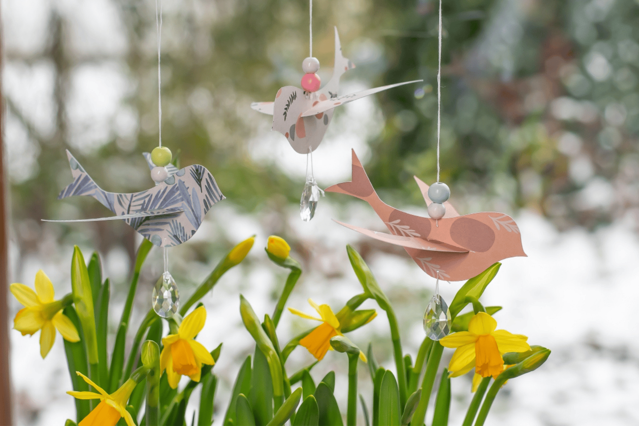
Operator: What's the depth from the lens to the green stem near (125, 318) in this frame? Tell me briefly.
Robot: Somewhere near 18.7 inches.
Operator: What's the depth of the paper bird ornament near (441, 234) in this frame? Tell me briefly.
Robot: Somewhere near 14.7 inches.
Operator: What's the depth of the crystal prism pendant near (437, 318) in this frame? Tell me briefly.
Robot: Somewhere near 14.8 inches.
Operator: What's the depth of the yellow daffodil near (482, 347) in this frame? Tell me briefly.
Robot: Somewhere near 15.1 inches.
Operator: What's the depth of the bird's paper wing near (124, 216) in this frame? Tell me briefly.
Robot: Somewhere near 15.1 inches.
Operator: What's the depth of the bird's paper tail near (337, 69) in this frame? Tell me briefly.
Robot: Somewhere near 18.1 inches.
